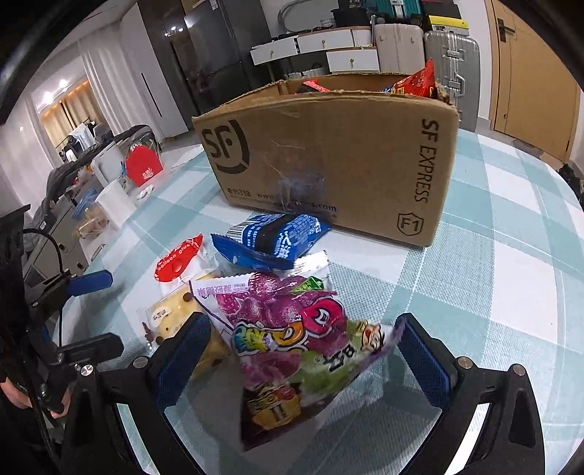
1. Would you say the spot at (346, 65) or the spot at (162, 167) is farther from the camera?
The spot at (346, 65)
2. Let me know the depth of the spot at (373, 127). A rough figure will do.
Approx. 10 cm
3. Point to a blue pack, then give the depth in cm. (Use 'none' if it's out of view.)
(274, 239), 14 cm
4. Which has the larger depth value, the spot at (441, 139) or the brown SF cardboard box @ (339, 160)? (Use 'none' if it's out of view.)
The brown SF cardboard box @ (339, 160)
